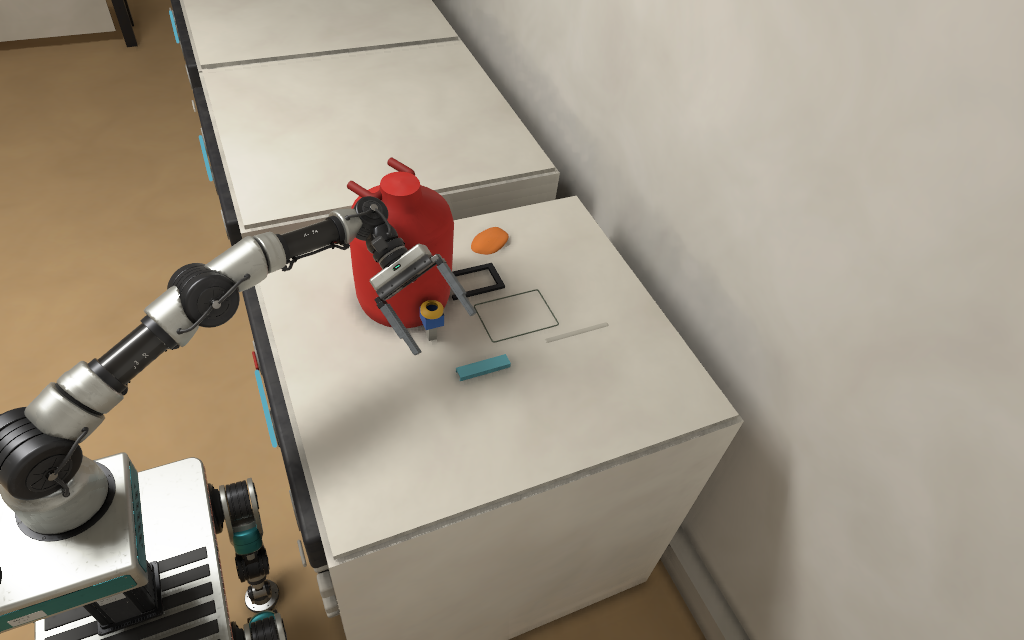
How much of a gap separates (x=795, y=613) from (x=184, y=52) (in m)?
2.635

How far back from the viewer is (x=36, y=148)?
3488 mm

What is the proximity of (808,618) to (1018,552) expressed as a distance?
70.4 cm

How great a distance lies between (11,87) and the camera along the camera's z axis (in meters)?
3.812

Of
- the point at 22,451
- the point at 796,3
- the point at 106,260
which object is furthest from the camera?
the point at 106,260

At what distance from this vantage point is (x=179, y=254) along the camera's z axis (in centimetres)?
309.4

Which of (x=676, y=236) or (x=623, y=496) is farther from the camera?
(x=676, y=236)

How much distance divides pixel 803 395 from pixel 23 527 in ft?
5.187

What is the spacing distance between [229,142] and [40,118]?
7.594 ft

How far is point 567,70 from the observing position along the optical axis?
2285mm

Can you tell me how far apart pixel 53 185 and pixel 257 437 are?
6.003ft

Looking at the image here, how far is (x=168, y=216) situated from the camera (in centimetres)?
325.0

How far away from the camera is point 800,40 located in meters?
1.385

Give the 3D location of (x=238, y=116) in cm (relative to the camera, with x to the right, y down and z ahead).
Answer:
(-85.4, -63.6, 218.0)

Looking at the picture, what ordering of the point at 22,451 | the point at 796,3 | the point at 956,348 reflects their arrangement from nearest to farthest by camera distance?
the point at 22,451, the point at 956,348, the point at 796,3

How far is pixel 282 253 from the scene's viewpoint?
1272 millimetres

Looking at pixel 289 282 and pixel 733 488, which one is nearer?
pixel 289 282

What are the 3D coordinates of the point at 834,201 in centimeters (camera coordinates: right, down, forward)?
(64.8, -23.8, 140.3)

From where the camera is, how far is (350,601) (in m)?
1.439

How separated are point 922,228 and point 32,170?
376.3cm

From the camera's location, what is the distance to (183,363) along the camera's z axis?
2.708m

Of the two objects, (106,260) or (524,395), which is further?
(106,260)

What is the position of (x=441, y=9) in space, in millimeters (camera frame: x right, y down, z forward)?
(-328, -1446, 3250)
